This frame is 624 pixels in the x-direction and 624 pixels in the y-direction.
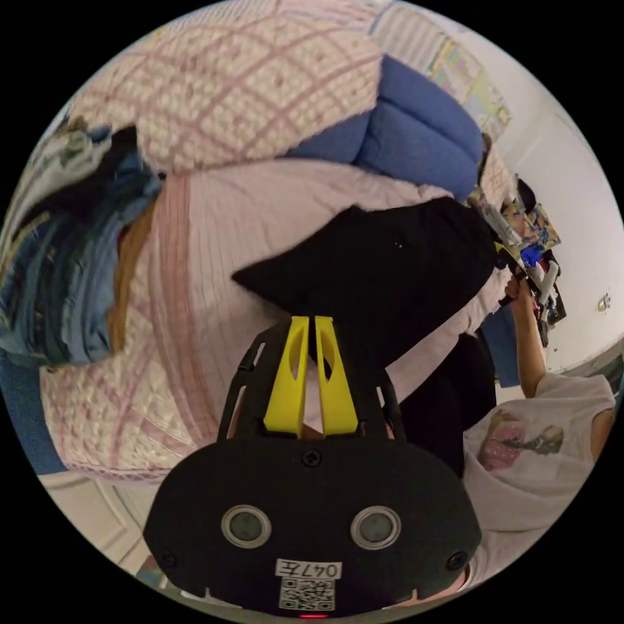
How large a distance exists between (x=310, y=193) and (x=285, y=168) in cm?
16.8

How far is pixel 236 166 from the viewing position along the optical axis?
1.631 feet

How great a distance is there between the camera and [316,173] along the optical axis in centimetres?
58.5

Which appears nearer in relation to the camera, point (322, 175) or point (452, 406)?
point (452, 406)

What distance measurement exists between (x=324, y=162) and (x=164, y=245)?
70.8 centimetres

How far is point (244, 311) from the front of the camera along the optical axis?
34.2 cm

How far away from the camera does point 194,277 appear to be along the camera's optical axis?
1.106 feet

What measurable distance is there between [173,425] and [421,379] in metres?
0.554

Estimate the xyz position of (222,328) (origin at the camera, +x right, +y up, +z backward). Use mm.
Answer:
(-174, -20, -316)

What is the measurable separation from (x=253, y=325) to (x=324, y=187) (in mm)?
560

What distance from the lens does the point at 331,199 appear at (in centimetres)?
55.1

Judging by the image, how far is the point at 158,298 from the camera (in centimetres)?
30.4

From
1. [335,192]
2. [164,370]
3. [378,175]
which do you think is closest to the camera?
[164,370]

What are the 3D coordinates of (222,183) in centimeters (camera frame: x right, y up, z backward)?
(-30.6, 44.1, -46.0)

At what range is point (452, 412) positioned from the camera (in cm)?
36.4

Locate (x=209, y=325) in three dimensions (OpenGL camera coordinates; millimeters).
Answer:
(-200, -15, -311)

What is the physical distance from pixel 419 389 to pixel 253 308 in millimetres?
441

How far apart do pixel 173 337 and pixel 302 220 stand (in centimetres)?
43.7

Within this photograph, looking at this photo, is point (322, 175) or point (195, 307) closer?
point (195, 307)

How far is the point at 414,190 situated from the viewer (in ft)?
2.739

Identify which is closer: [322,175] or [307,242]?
[307,242]

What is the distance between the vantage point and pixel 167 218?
1.180ft

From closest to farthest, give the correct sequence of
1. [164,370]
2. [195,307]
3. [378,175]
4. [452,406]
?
[164,370], [195,307], [452,406], [378,175]
